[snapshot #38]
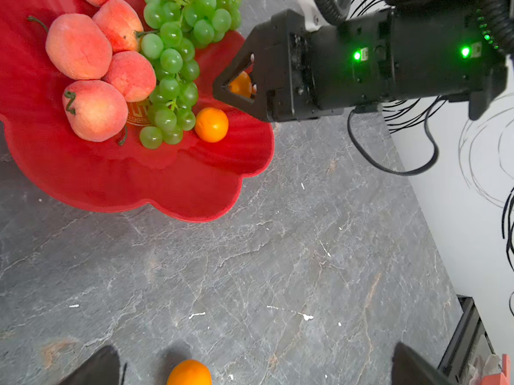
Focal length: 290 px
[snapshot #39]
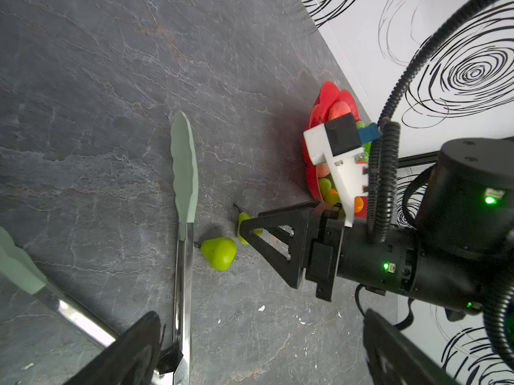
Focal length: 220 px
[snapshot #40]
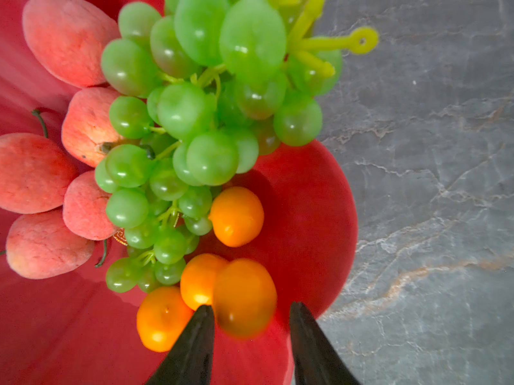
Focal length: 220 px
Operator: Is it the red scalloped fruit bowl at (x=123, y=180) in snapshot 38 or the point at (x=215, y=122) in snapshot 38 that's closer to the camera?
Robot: the red scalloped fruit bowl at (x=123, y=180) in snapshot 38
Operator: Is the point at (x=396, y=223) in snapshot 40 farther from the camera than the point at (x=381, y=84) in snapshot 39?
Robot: no
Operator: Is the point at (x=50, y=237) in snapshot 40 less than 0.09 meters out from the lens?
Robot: no
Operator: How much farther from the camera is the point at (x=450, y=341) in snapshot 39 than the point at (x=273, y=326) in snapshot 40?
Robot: 0.502 meters
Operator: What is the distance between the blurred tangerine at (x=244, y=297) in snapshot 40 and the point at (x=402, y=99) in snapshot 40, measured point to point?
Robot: 0.147 meters
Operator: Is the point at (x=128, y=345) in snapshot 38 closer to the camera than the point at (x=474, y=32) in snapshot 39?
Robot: yes
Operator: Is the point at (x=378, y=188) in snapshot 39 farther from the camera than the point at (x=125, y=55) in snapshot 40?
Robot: yes
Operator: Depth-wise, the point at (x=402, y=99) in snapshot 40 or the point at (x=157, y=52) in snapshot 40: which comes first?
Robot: the point at (x=157, y=52) in snapshot 40
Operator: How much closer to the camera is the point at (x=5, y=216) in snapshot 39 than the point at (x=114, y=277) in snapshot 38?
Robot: 0.081 meters
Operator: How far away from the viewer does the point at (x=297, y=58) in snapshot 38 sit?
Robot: 0.204 meters
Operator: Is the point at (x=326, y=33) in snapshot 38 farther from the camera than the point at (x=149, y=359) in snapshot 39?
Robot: yes
